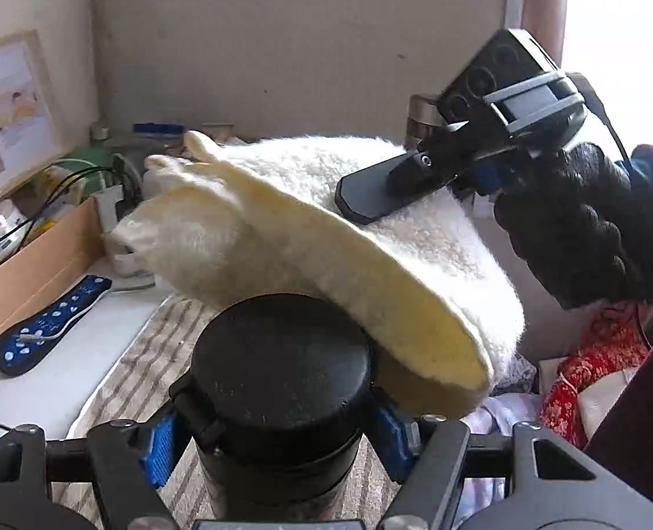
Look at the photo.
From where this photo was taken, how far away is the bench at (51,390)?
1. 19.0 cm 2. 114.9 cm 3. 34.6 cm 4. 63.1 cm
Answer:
3.
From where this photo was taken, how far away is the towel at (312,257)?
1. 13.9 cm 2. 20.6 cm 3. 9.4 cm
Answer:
1.
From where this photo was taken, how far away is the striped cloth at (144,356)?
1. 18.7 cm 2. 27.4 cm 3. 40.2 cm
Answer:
3.
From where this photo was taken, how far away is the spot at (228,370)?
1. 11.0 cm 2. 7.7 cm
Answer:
1.
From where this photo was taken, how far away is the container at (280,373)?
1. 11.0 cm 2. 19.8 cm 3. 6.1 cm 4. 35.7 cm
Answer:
1.
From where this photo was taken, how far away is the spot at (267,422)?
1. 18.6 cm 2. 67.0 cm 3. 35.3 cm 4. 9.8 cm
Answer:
4.
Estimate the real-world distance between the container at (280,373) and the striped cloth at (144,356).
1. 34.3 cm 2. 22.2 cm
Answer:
1.
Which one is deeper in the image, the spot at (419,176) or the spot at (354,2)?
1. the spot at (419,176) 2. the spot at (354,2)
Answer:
2.
